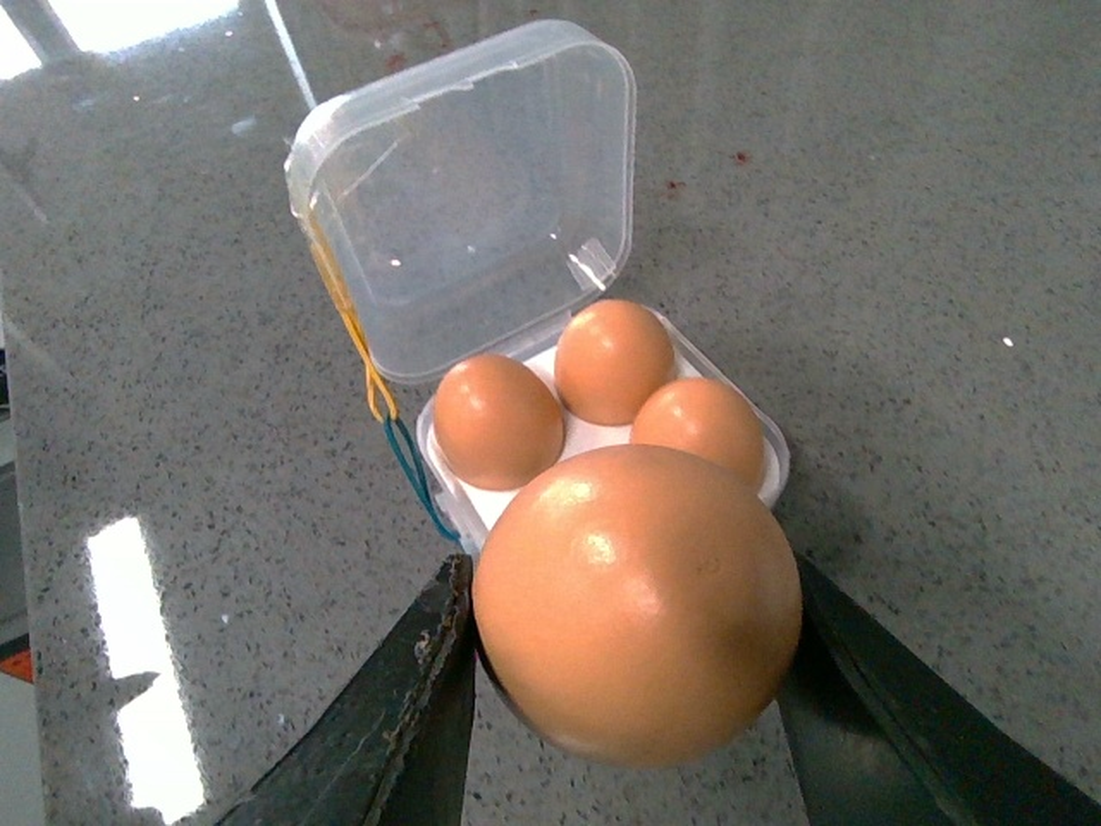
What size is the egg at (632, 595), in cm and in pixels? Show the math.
Real span ≈ 3.8 cm
Endpoints: (548, 470), (729, 740)
Span in the image = sqrt((729 - 548)^2 + (740 - 470)^2) = 325 px
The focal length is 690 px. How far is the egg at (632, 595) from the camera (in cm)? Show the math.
Distance from the camera = focal length * real span / span in the image = 690 * 3.8 / 325 = 8.1 cm
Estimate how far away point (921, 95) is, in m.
0.401
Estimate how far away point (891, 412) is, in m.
0.262
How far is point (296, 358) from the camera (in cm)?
30.9
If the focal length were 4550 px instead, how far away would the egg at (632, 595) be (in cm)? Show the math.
Distance from the camera = focal length * real span / span in the image = 4550 * 3.8 / 325 = 53.2 cm
